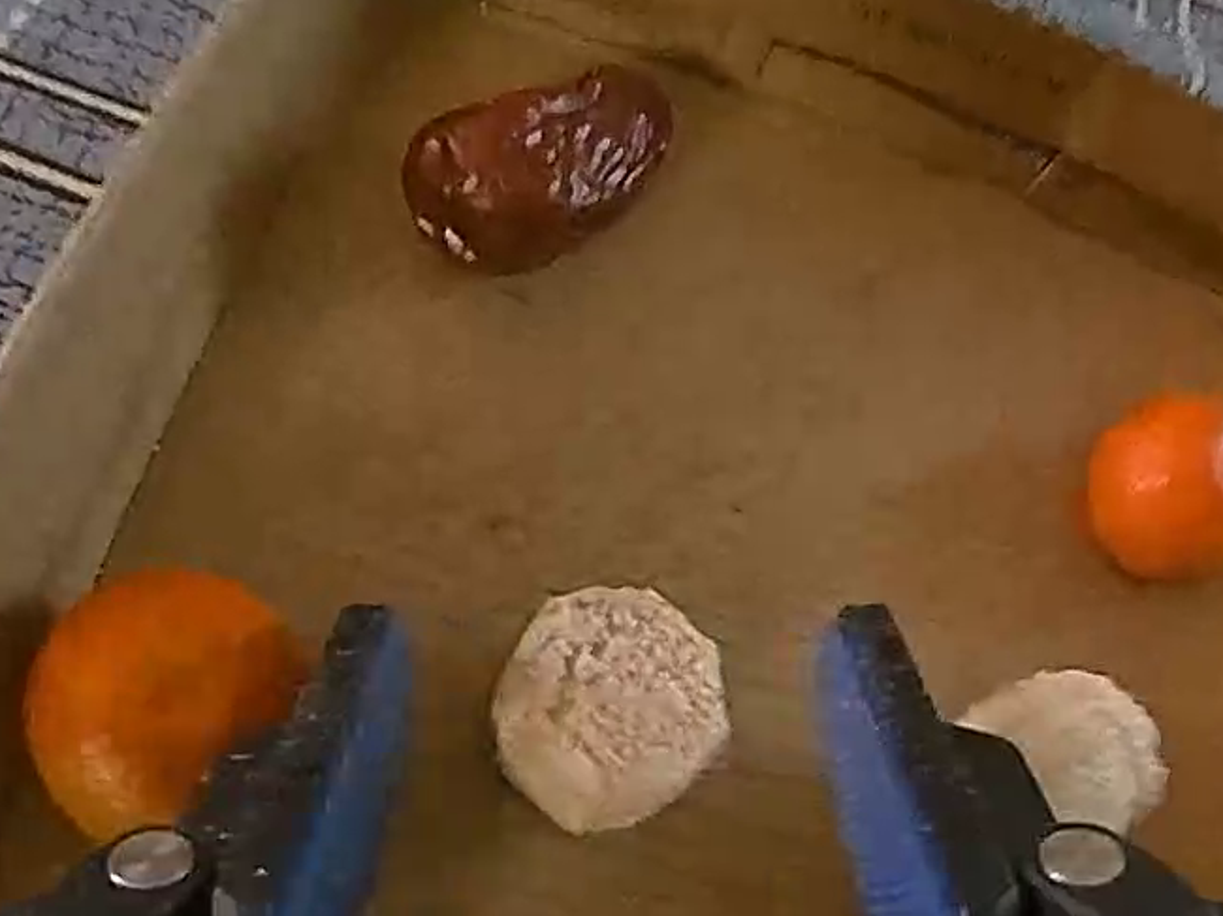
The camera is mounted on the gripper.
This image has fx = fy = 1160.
Question: Width of the round beige rough-skinned fruit at <606, 710> please.
A) 6 mm B) 26 mm C) 12 mm
Answer: B)

